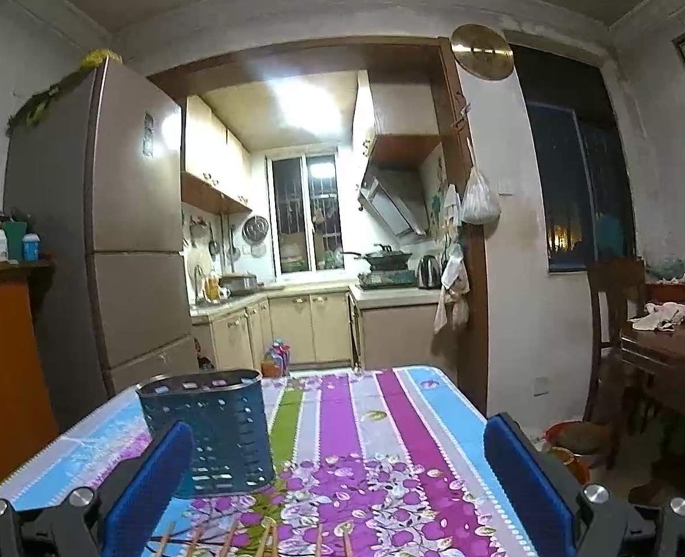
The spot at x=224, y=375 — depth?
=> roughly 0.42 meters
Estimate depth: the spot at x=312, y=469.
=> roughly 0.41 meters
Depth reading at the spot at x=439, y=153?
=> roughly 1.94 meters
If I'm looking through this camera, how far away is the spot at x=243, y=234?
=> roughly 3.69 meters
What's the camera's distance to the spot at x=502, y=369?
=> roughly 1.53 meters
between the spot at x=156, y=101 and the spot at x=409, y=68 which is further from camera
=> the spot at x=409, y=68
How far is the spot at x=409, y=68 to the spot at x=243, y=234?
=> roughly 2.52 meters
